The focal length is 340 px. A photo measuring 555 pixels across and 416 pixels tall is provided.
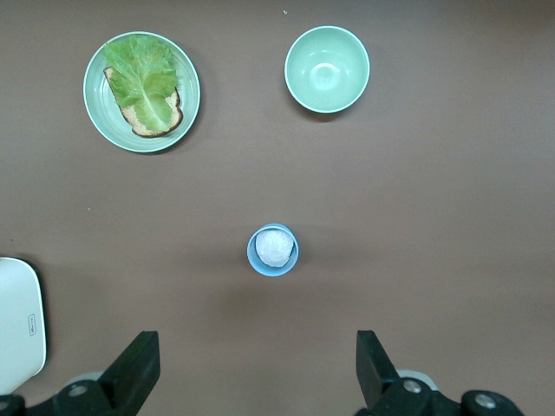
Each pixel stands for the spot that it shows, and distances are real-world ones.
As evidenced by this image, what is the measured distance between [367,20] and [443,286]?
49.5 cm

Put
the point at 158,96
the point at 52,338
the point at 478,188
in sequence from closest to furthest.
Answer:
the point at 158,96
the point at 478,188
the point at 52,338

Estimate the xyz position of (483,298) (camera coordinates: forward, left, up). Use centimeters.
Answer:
(62.5, -38.1, -16.3)

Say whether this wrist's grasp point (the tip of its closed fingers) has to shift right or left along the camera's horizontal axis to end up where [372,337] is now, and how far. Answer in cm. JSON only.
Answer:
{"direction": "right", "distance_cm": 4.9}

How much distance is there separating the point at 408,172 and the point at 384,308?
0.835ft

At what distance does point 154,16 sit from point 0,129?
34.4cm

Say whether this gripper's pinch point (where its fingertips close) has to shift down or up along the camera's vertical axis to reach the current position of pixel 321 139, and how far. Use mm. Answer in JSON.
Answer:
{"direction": "up", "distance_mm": 189}

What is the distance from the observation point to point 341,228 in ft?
2.011

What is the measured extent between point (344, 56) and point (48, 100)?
0.523 metres

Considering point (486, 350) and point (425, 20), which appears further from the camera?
point (486, 350)

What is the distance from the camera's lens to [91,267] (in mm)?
627

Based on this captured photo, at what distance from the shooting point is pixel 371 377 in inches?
4.84

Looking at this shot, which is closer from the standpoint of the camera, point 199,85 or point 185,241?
point 199,85

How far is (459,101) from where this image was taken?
22.99 inches

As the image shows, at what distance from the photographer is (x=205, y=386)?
2.139ft

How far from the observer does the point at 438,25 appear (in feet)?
1.868

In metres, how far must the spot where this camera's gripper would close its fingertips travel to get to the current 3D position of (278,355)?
0.524

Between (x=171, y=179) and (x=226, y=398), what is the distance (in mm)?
436

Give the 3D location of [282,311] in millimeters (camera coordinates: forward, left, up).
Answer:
(633, -4, -188)

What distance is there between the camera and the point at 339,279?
62.4cm

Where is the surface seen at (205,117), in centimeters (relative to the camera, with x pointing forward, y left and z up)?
(59.3, 13.1, 16.6)

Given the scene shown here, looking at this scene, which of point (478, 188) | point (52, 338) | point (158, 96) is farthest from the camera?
point (52, 338)

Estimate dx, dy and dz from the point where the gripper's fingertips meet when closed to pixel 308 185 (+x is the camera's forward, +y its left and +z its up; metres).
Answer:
(0.440, -0.061, 0.110)

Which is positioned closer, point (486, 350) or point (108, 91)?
point (108, 91)

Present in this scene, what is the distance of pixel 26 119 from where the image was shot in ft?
1.957

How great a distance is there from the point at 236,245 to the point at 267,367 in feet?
0.805

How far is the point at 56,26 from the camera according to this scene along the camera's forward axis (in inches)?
22.75
